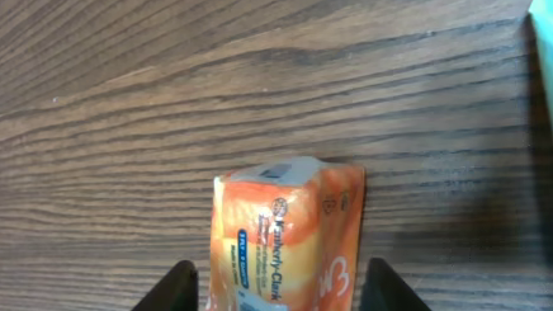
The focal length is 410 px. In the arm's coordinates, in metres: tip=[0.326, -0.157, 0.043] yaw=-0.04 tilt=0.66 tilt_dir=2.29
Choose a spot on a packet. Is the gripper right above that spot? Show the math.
Packet: pixel (287, 211)
Going straight down, the gripper lands at: (268, 282)
Error right in the picture ≈ 0.006 m
Error up in the picture ≈ 0.017 m
Picture right, in the arm's axes = (cos(yaw), sin(yaw)) = (cos(-0.04), sin(-0.04)) = (0.999, -0.040)
Picture up, in the arm's axes = (-sin(yaw), cos(yaw)) = (0.040, 0.999)
Move = error right × picture right + error up × picture up = 0.006 × (0.999, -0.040) + 0.017 × (0.040, 0.999) = (0.007, 0.017) m
New position = tip + move = (0.326, -0.157) + (0.007, 0.017) = (0.333, -0.140) m
Length of the move = √(0.007² + 0.017²) = 0.018 m
Lined up (within 0.02 m)? 0.018 < 0.02, so yes
